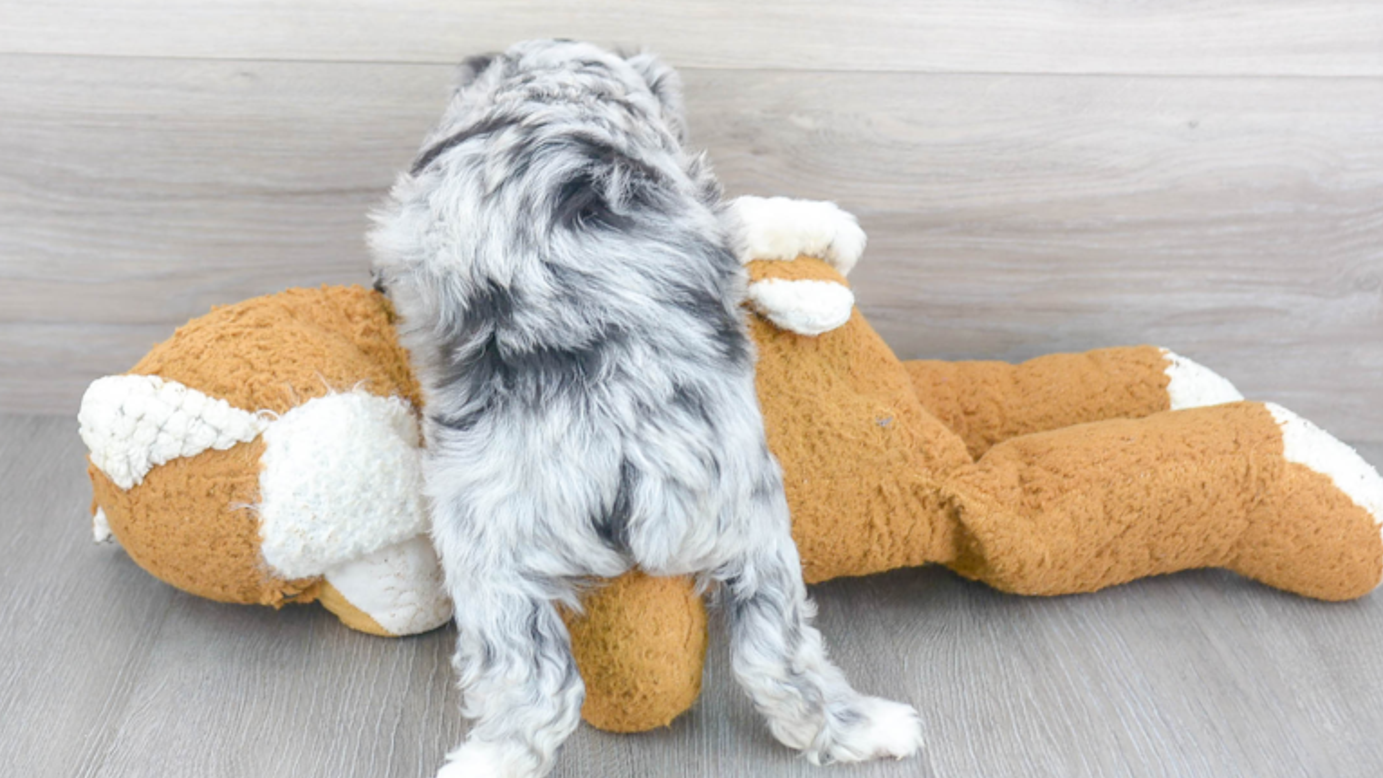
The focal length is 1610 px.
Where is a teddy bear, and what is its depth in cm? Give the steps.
Position in the image: (847, 441)
Edge pixels: (89, 459), (1380, 477)
Apparent size = √((1380 − 89)² + (477 − 459)²) = 1291 px
Physical size ≈ 59.0 cm
Depth = focal length × physical size ÷ apparent size = 1610 × 59.0 ÷ 1291 = 73.6 cm
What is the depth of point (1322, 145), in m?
0.871
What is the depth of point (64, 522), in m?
0.844
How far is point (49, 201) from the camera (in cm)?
90.1
